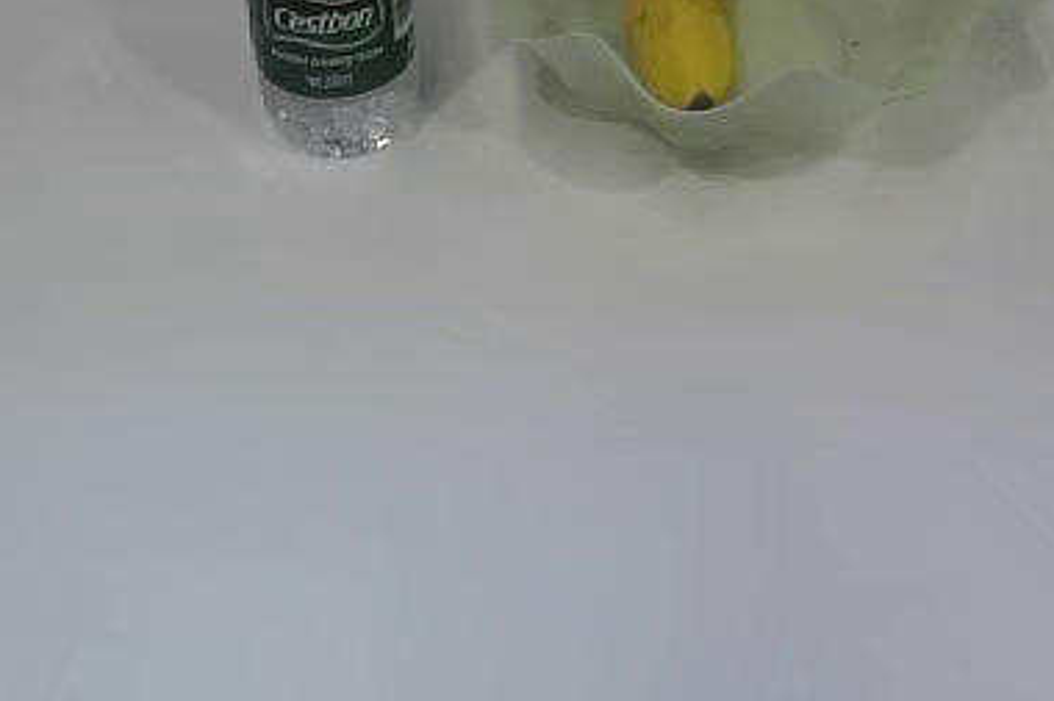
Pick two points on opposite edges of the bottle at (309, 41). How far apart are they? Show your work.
Physical size ≈ 5.8 cm
Edge pixels: (253, 45), (414, 36)
Size in the image = √((414 − 253)² + (45 − 36)²) = 161 px
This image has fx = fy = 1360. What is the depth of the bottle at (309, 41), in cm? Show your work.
Distance from the camera = focal length × physical size ÷ size in the image = 1360 × 5.8 ÷ 161 = 49.0 cm
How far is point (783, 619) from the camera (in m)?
0.386
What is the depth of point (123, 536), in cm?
41.3
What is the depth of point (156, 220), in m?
0.499
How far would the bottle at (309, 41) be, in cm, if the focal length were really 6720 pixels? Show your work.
Distance from the camera = focal length × physical size ÷ size in the image = 6720 × 5.8 ÷ 161 = 242.1 cm
